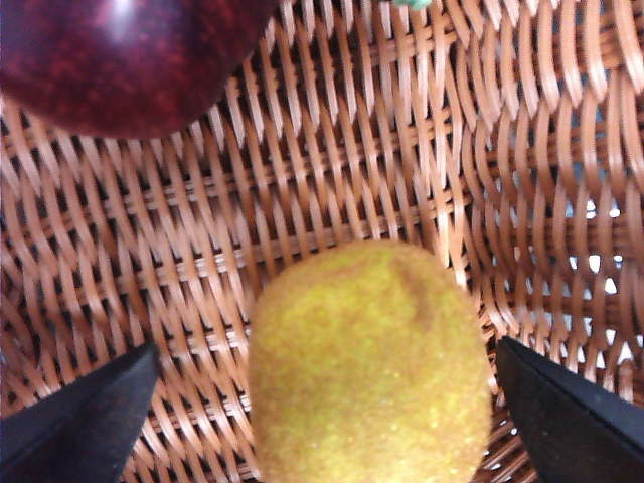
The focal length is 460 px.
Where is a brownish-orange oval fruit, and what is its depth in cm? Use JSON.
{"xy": [369, 365], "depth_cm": 9.2}
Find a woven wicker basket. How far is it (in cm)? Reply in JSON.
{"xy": [403, 162], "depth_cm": 13.5}
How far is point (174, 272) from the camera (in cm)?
13.2
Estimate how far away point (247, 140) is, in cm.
12.8
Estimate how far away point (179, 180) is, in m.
0.127
